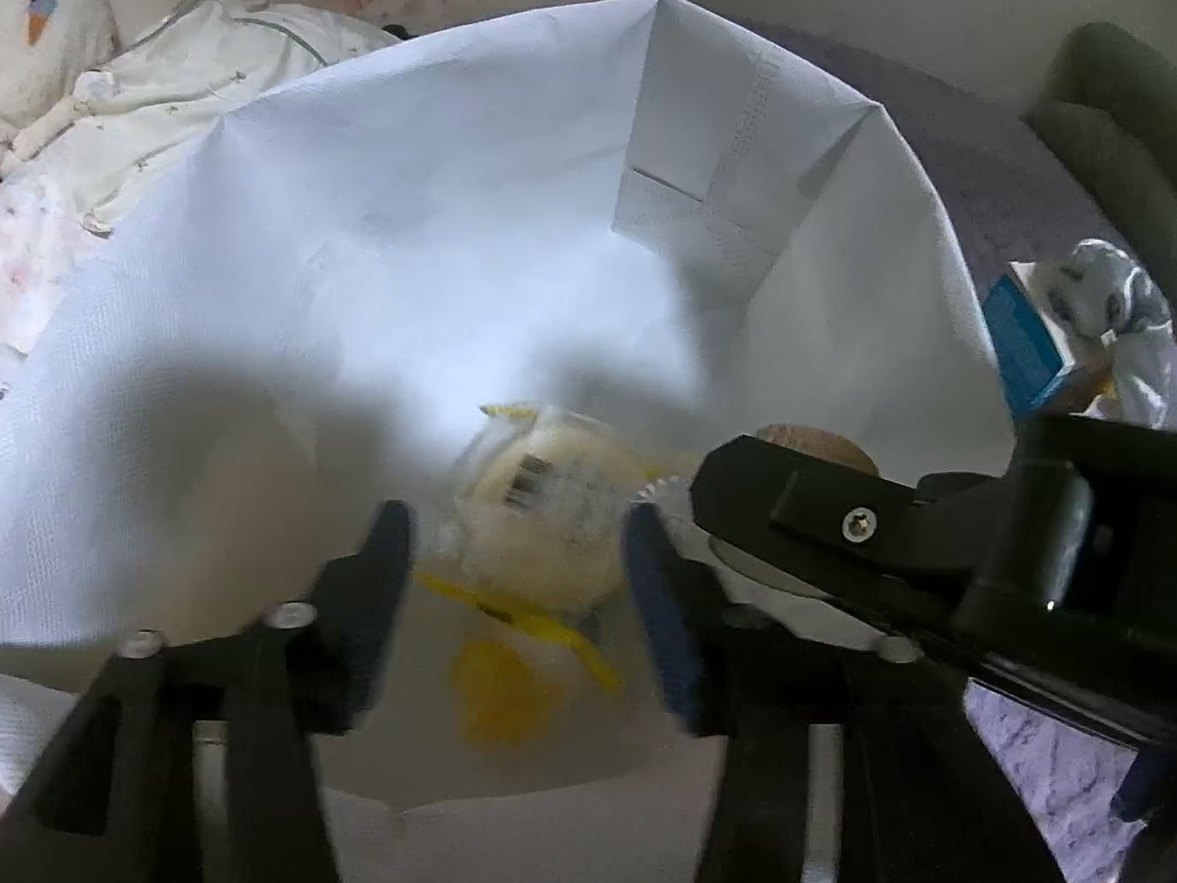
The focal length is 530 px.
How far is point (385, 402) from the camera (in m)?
0.237
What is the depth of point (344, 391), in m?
0.226
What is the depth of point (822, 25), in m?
0.767
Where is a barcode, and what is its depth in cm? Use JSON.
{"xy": [533, 471], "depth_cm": 19.8}
